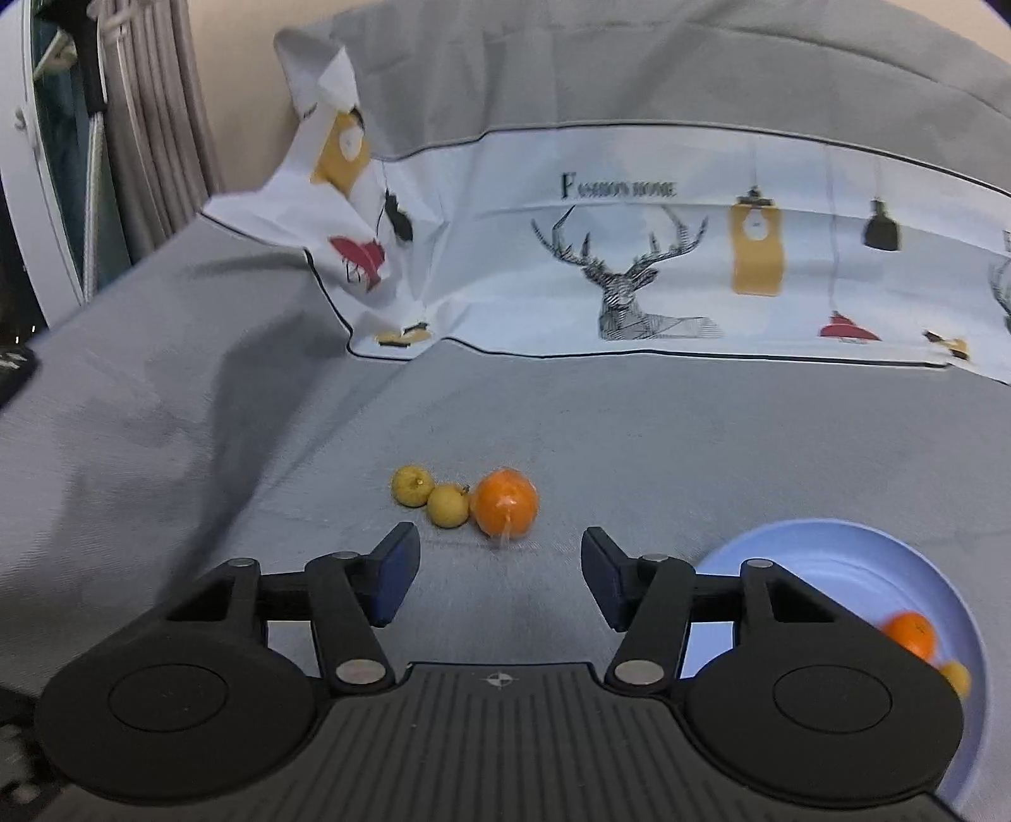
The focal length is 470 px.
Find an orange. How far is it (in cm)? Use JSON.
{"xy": [503, 501], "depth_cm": 25.8}
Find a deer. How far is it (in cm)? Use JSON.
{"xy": [623, 320], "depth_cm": 46.1}
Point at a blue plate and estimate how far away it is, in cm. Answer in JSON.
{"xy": [854, 563], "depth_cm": 20.3}
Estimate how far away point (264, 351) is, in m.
0.316
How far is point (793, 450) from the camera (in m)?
0.293
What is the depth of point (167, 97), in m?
0.545
